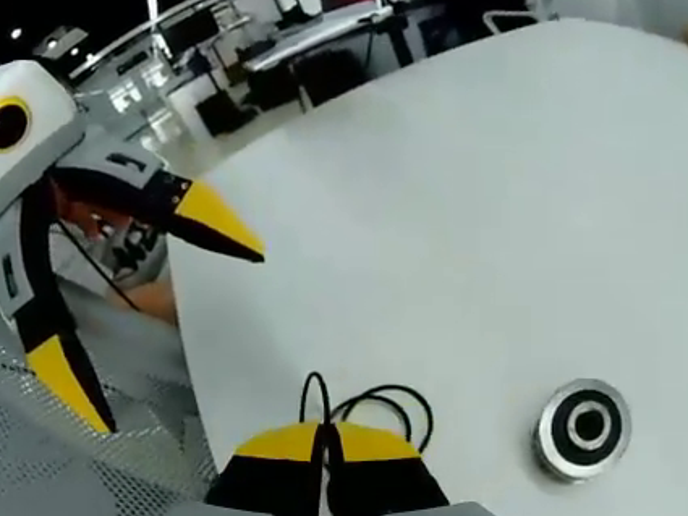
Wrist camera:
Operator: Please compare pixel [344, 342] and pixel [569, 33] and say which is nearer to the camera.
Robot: Pixel [344, 342]
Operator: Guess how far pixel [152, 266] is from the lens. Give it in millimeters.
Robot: 569 millimetres
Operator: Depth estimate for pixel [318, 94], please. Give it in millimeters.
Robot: 2285 millimetres
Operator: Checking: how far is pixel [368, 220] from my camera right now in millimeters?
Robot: 257 millimetres
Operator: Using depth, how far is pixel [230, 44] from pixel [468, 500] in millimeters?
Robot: 4900 millimetres
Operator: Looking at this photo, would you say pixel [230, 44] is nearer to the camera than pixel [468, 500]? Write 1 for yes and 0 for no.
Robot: 0
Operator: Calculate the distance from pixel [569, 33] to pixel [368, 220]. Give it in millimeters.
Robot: 764 millimetres
